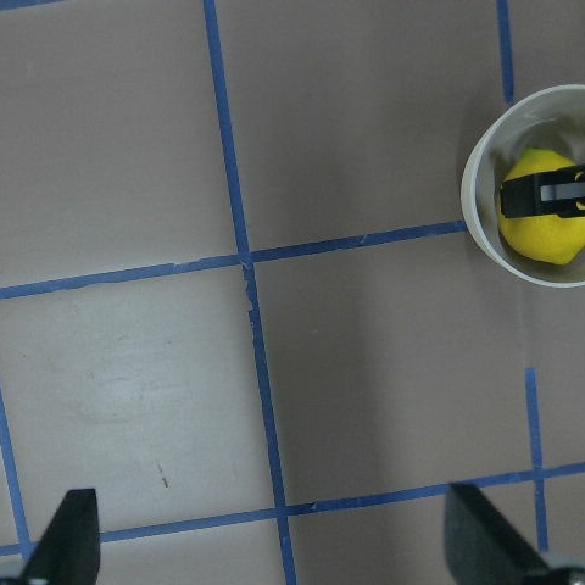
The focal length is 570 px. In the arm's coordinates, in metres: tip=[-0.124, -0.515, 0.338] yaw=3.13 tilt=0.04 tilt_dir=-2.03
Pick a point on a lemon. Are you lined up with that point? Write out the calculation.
Lemon: pixel (546, 238)
Spot straight below the gripper: (234, 329)
Error right in the picture: about 0.239 m
Error up in the picture: about 0.075 m
Picture right, in the arm's axes = (cos(yaw), sin(yaw)) = (cos(3.13), sin(3.13)) = (-1.000, 0.012)
Picture up, in the arm's axes = (-sin(yaw), cos(yaw)) = (-0.012, -1.000)
Move = error right * picture right + error up * picture up = 0.239 * (-1.000, 0.012) + 0.075 * (-0.012, -1.000) = (-0.240, -0.072) m
New position = tip + move = (-0.124, -0.515) + (-0.240, -0.072) = (-0.364, -0.587) m
Length of the move = sqrt((-0.240)^2 + (-0.072)^2) = 0.251 m
Lined up (within 0.02 m)? 0.251 >= 0.02, so no
